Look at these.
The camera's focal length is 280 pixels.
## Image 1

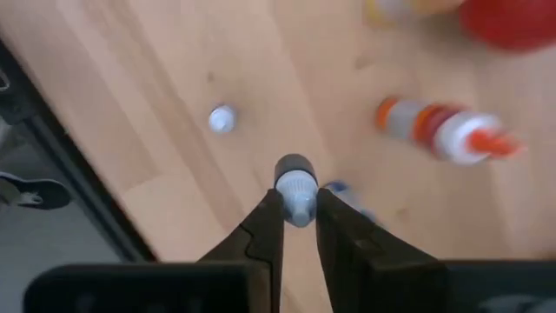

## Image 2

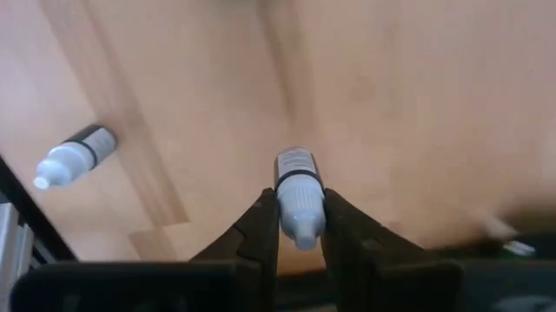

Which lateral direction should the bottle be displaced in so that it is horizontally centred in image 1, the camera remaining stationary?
left
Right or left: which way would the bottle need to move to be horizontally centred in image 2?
right
